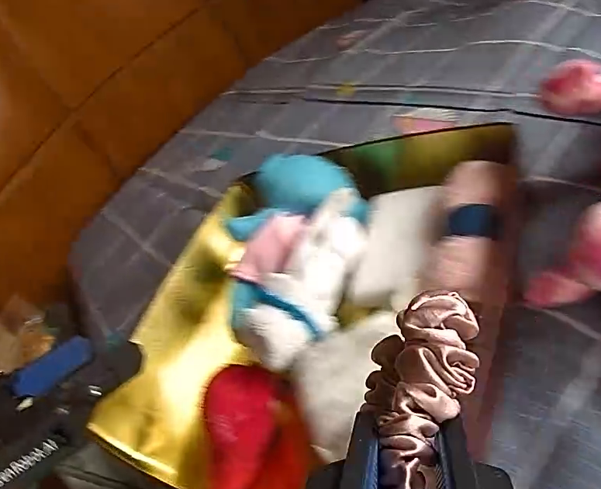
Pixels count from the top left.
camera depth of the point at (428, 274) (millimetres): 259
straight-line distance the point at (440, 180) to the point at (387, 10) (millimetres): 553
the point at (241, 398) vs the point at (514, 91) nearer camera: point at (241, 398)
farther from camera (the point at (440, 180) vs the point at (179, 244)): point at (179, 244)
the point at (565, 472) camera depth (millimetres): 175
